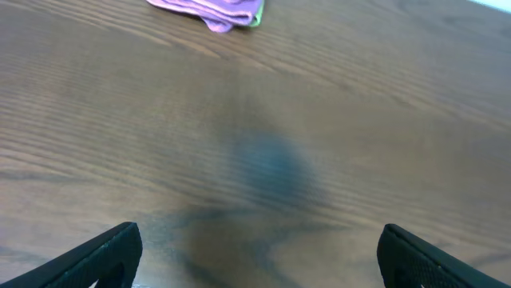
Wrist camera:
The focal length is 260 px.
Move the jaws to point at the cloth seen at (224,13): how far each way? 39mm to the left and 77mm up should do it.
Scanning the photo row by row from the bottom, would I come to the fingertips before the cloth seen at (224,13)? Yes.
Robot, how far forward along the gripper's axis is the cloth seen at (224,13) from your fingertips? 277mm or so.
